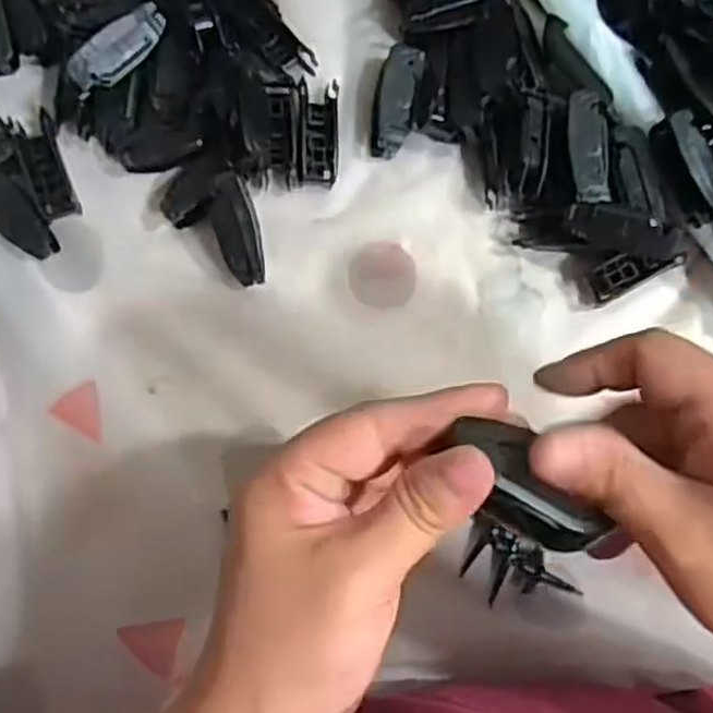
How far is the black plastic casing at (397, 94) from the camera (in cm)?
35.6
